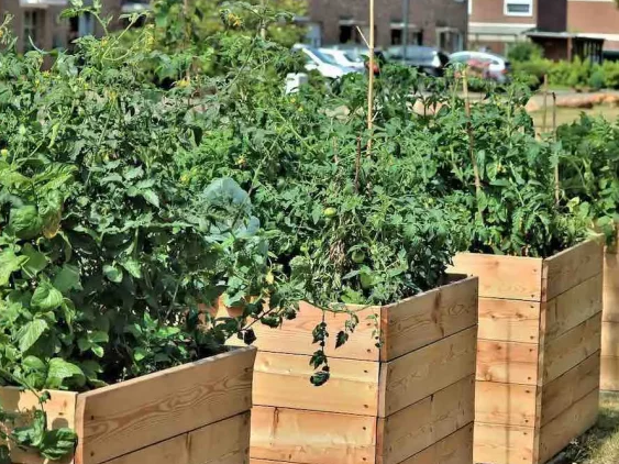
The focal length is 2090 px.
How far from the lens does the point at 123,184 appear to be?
438 centimetres

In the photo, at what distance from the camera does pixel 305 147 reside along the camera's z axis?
22.4ft

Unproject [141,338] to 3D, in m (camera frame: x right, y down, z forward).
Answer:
(-0.36, 0.23, 4.45)

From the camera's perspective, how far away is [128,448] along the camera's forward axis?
4116 mm

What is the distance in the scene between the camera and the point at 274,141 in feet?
21.8

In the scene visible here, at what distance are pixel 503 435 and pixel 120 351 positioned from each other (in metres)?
3.83

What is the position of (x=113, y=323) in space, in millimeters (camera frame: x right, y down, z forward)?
(-409, 192, 4367)

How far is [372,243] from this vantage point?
245 inches

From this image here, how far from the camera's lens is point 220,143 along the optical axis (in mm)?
6849

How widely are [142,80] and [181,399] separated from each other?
0.99 meters

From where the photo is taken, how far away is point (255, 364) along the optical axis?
611 cm

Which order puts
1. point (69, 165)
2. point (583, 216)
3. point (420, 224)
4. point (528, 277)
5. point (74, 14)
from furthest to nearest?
point (583, 216)
point (528, 277)
point (420, 224)
point (74, 14)
point (69, 165)

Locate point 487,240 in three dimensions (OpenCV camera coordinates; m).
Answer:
(0.70, 0.03, 8.22)

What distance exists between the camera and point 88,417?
12.9 feet

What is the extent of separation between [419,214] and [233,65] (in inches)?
32.1

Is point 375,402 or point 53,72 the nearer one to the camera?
point 53,72

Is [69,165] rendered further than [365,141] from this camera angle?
No

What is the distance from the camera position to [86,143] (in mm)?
4483

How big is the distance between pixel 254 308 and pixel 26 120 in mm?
859

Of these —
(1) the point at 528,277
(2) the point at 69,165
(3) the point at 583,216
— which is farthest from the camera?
(3) the point at 583,216

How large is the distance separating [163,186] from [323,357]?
1.02 metres

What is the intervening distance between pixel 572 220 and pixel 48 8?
1724 inches

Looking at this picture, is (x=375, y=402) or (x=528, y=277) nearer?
(x=375, y=402)
